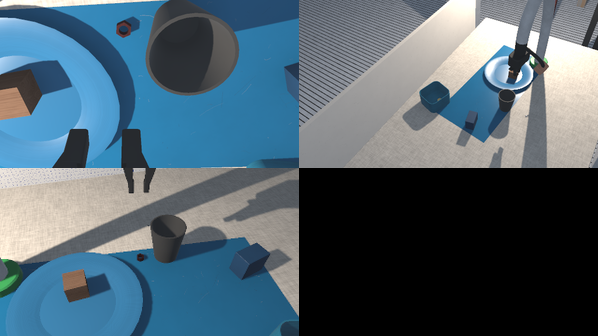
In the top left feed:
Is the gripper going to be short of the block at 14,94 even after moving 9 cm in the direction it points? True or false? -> True.
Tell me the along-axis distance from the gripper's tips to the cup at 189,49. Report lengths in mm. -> Approx. 146 mm.
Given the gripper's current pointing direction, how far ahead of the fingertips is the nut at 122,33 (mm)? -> Approx. 167 mm.
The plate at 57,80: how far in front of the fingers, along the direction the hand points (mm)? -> Approx. 172 mm.
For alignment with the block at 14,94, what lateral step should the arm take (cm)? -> Left 11.4 cm.
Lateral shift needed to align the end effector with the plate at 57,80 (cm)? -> Left 7.6 cm.
